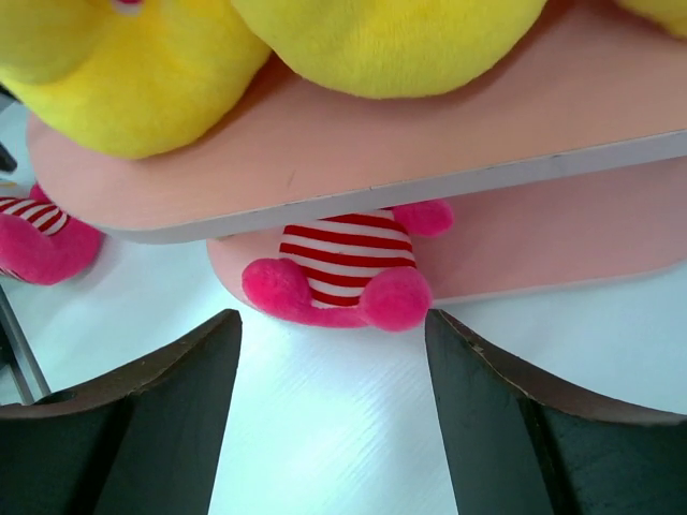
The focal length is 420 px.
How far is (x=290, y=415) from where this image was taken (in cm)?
31.6

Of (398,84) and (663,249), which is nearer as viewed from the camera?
(398,84)

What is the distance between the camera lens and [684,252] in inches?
10.74

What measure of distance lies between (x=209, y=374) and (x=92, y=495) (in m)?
0.049

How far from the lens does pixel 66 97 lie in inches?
5.34

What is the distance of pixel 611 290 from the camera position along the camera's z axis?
29.3 centimetres

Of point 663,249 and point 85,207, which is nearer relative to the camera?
point 85,207

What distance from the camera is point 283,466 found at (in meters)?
0.305

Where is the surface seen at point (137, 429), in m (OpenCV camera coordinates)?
(-0.037, 0.030, 0.074)

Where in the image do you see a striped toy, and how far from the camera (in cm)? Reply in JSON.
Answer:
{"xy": [345, 263], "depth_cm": 25.4}

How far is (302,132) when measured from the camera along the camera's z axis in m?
0.161

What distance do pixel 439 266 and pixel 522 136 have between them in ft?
0.568

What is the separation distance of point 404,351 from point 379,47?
0.239 m

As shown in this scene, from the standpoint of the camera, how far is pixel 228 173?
0.163 metres

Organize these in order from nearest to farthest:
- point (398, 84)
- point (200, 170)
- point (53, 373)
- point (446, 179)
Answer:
point (398, 84), point (446, 179), point (200, 170), point (53, 373)

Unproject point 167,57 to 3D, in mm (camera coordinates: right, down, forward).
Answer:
(-57, -66, 134)

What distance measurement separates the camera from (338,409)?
1.017 ft

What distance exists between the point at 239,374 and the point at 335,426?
0.290ft
